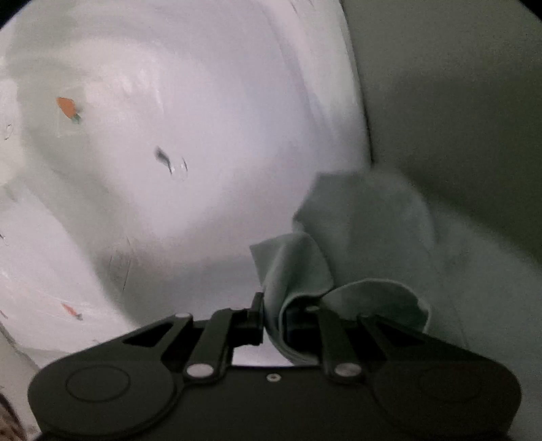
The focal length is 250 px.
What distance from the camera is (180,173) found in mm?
295

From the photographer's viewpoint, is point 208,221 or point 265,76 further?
point 208,221

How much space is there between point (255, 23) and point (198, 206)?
24.2 centimetres

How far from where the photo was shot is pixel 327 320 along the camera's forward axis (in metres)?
0.09

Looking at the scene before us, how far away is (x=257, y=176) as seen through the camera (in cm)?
30.2

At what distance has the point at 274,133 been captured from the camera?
0.914 ft

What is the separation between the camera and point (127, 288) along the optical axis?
0.39 meters

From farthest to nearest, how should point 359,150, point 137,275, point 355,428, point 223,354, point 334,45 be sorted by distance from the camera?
point 137,275 > point 359,150 > point 334,45 > point 223,354 > point 355,428

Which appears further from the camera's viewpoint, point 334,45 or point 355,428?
point 334,45

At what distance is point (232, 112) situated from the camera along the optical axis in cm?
26.3

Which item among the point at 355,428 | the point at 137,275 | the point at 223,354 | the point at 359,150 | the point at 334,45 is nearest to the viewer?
the point at 355,428

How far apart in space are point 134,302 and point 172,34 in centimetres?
43.7

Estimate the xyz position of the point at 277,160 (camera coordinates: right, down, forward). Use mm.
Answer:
(4, -85, 294)

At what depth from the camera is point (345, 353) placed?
0.200 ft

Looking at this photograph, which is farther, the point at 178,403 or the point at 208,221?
the point at 208,221

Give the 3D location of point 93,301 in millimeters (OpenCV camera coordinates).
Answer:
(-377, 145, 410)

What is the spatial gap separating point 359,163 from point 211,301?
12.19 inches

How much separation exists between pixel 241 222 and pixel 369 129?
0.692 ft

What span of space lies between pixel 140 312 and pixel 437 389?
49.5cm

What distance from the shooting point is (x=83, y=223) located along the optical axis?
32.3 centimetres

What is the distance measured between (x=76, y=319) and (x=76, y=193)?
1.216ft

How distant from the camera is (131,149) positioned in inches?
10.78

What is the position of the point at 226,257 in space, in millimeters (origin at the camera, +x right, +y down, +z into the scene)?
(-69, 37, 357)
